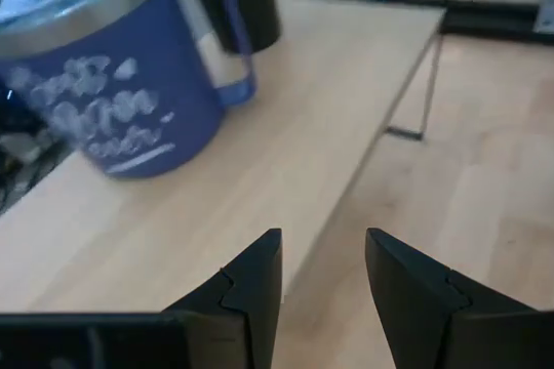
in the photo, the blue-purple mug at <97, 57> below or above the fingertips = above
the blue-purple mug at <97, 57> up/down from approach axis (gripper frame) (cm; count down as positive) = -6.0
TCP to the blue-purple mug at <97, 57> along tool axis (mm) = 73
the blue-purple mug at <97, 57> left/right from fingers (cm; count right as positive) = -10.5
